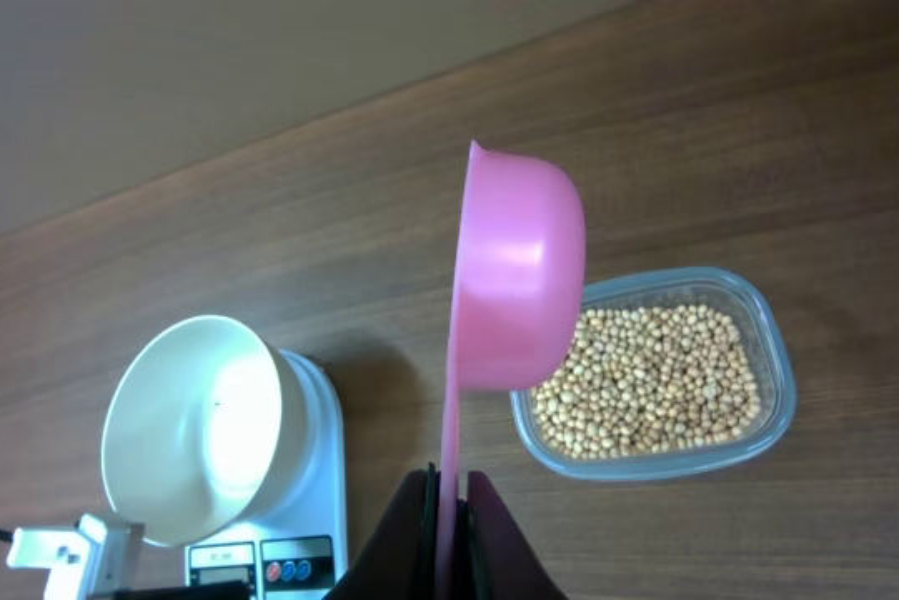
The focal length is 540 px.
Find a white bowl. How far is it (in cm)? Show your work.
Location: (205, 430)
Opposite edges: (102, 471), (297, 381)
Apparent span = sqrt((297 - 102)^2 + (471 - 381)^2) = 215 px
Actual span ≈ 16.9 cm
Distance from the camera = focal length * actual span / apparent span = 540 * 16.9 / 215 = 42.4 cm
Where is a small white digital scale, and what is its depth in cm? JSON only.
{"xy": [278, 552], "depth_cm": 42.7}
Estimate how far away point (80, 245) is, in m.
0.676
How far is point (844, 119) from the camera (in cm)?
39.8
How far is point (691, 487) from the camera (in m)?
0.358
